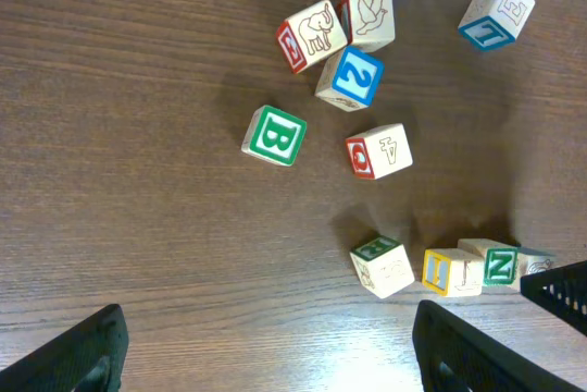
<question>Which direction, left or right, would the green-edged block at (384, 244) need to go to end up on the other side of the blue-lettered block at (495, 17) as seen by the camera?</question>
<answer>right</answer>
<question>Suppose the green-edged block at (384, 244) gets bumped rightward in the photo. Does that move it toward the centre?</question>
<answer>no</answer>
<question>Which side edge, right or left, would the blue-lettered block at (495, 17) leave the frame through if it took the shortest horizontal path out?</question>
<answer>right</answer>
